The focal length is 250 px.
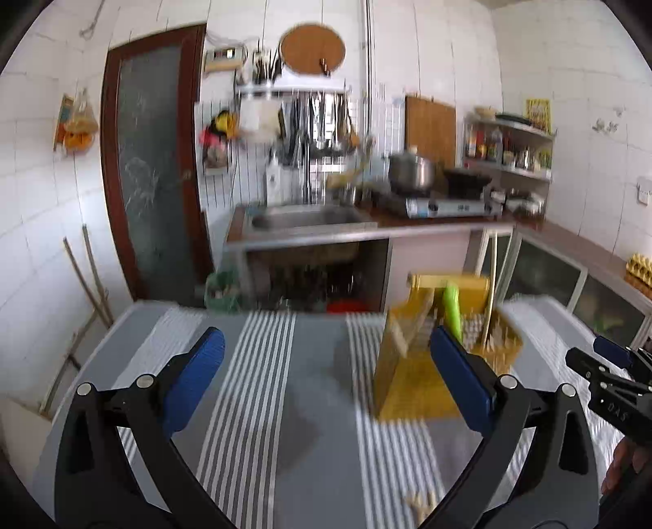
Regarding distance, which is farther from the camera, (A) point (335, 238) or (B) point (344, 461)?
(A) point (335, 238)

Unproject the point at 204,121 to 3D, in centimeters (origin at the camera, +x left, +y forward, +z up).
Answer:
(62.9, 105.4, 71.2)

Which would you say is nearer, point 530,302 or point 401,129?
point 530,302

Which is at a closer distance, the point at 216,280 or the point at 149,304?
the point at 149,304

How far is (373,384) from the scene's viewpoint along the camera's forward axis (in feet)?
0.994

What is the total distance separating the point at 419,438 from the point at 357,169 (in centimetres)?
133.1

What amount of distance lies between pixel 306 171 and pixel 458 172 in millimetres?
809

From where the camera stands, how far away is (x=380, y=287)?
3.533 ft

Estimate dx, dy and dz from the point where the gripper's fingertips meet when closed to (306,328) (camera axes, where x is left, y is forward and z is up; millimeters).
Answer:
(32, 278, -81)

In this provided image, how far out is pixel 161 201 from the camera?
116.5cm

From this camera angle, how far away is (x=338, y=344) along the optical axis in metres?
0.378

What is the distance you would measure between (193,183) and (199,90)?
1.705 feet

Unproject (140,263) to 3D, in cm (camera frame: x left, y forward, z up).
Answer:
(115.3, 126.2, -2.6)

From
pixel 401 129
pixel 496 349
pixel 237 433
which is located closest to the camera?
pixel 496 349

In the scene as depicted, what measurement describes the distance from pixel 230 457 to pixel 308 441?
3.65 inches

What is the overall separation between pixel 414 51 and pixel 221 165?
4.599 ft

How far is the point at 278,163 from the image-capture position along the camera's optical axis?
120.1 centimetres

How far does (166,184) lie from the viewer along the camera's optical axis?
1.138 metres

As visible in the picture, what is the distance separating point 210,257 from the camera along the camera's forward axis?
1.368 m

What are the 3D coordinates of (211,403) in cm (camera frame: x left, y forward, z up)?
(14.7, 26.0, -18.7)

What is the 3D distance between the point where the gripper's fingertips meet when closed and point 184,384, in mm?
79

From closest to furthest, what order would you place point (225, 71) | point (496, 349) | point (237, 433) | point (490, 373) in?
point (490, 373)
point (496, 349)
point (237, 433)
point (225, 71)

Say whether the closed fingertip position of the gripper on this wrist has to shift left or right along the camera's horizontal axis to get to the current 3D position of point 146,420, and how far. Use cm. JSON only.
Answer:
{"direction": "left", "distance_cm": 4.9}

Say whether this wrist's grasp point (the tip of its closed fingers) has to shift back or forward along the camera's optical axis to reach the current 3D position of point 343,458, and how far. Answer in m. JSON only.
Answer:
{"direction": "forward", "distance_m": 0.078}

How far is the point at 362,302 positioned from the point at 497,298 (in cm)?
92.3

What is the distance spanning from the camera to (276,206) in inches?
48.77

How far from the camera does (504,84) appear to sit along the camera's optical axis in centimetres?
133.3
